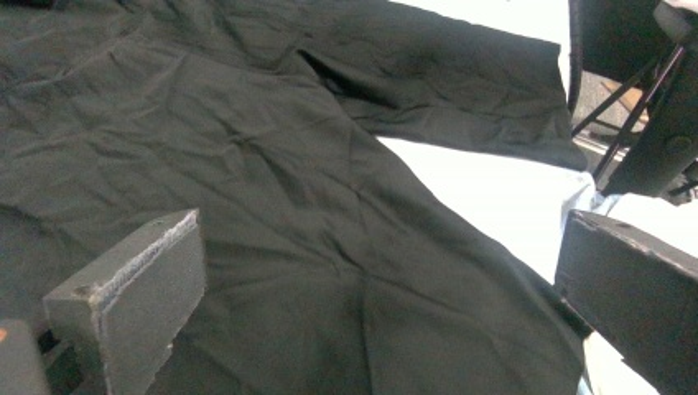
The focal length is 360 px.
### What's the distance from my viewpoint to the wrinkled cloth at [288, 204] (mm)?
223mm.

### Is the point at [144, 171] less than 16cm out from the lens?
Nope.

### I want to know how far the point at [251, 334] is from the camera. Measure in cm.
17.8cm.

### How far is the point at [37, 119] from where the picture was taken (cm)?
23.4cm.

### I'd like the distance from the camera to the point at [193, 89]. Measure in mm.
265mm.

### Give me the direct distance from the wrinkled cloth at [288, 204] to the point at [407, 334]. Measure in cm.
10.2cm.

